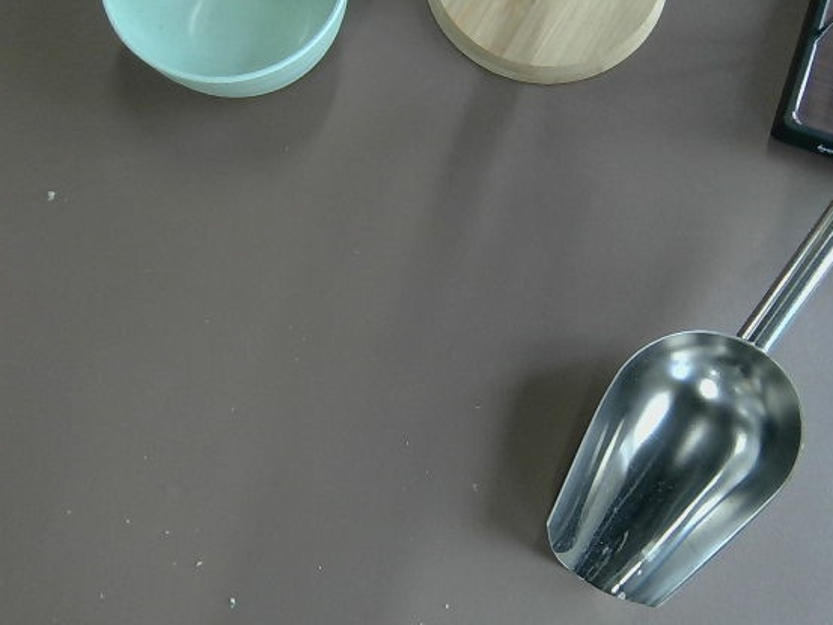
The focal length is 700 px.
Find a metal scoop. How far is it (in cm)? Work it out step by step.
Location: (692, 440)
Endpoints: (670, 336), (794, 461)
Apparent span = sqrt((794 - 670)^2 + (461 - 336)^2) = 176 px
Real span: about 8.6 cm
Distance from the camera = focal length * real span / apparent span = 700 * 8.6 / 176 = 34.2 cm
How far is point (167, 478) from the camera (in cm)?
38.1
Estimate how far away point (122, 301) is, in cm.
39.8
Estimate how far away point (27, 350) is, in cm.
39.3
